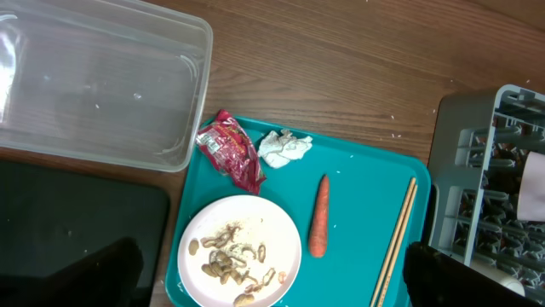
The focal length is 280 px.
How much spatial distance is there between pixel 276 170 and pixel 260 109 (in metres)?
0.102

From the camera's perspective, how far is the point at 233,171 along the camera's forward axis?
0.417 meters

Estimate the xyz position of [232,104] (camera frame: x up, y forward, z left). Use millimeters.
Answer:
(78, 436, 65)

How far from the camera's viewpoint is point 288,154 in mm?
416

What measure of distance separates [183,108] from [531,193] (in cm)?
56.2

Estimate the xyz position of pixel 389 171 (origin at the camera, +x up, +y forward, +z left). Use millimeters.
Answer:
(-31, 488, -205)

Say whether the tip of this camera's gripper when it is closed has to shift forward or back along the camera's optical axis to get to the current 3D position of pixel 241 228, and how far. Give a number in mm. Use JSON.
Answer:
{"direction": "forward", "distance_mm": 331}

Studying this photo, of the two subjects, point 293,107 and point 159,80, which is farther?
point 293,107

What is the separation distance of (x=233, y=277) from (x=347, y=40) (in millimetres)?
431

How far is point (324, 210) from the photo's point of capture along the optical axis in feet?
1.458

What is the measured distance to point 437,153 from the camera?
0.492 meters

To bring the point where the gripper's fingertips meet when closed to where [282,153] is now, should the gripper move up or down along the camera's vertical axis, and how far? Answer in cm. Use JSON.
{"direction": "up", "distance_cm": 3.4}

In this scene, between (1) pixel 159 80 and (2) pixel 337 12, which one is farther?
(2) pixel 337 12

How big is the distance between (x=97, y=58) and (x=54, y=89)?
7.3 centimetres

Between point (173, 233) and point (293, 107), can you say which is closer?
point (173, 233)

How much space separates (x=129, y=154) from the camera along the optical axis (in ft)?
1.319

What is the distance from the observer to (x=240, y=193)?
433mm

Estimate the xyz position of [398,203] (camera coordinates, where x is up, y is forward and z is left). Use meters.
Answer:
(-0.088, 0.492, -0.224)

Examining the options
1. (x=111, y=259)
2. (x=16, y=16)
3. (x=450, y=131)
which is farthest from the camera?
(x=450, y=131)

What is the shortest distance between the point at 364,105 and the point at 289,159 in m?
0.173

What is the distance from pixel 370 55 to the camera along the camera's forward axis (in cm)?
48.3

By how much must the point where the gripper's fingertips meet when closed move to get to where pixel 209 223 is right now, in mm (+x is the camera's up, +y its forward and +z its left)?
(-71, 322, 96)

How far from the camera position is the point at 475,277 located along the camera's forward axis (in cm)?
6.7

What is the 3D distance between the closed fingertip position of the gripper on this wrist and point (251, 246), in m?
0.352

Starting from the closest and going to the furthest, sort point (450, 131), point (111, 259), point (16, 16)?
point (111, 259)
point (16, 16)
point (450, 131)

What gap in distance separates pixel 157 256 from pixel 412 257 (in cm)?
39.9

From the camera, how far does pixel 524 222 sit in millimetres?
495
